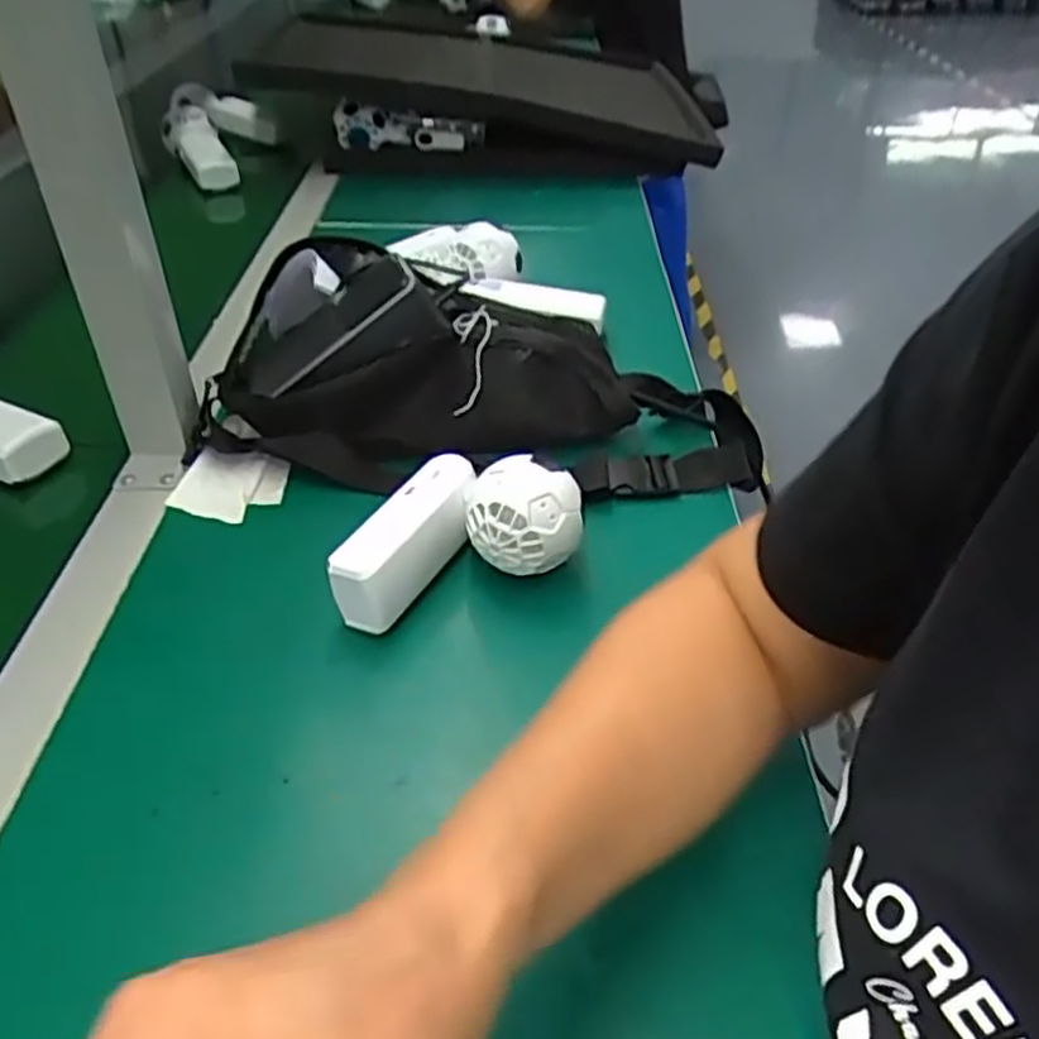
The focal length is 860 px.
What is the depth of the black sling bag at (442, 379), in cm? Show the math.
Edges: (205, 386), (768, 492)
True size ≈ 36.7 cm
Apparent size = √((768 - 205)² + (492 - 386)²) = 573 px
Distance = focal length · true size / apparent size = 860 · 36.7 / 573 = 55.1 cm
